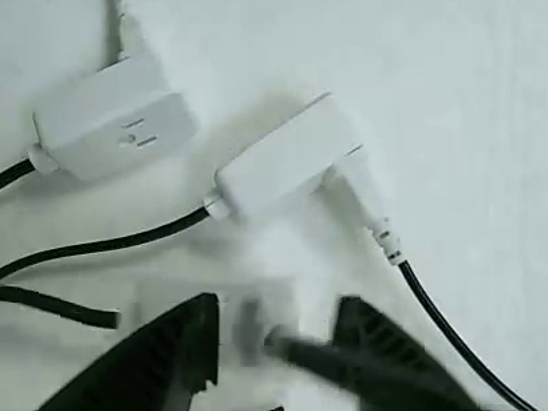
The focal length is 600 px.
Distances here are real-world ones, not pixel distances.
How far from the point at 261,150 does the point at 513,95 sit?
3.97 inches

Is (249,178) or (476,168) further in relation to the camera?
(476,168)

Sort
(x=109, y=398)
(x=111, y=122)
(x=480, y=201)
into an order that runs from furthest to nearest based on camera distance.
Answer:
(x=480, y=201), (x=111, y=122), (x=109, y=398)

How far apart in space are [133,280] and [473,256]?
0.398ft

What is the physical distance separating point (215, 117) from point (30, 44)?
77 millimetres

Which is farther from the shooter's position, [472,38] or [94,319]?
[472,38]

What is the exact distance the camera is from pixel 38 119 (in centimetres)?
19.8

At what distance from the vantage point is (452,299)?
212mm

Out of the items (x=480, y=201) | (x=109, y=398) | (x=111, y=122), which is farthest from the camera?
(x=480, y=201)

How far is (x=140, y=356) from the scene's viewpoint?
0.365 feet

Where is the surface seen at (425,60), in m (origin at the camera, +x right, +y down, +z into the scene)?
(0.057, -0.054, 0.231)

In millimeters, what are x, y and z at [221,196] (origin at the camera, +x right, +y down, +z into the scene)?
(-17, -3, 198)

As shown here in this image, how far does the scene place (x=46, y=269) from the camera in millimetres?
214

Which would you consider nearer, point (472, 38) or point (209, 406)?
point (209, 406)

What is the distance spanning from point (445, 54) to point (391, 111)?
0.103 feet

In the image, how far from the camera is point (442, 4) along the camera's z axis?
23.7 cm

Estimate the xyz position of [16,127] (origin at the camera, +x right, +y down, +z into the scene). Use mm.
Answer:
(-95, -29, 225)

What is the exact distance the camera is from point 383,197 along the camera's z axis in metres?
0.218

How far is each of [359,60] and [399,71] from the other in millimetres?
15

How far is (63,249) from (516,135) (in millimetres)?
168

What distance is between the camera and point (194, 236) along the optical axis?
21.4 cm

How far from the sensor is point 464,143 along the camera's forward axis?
224 mm

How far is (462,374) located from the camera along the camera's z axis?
0.209 metres
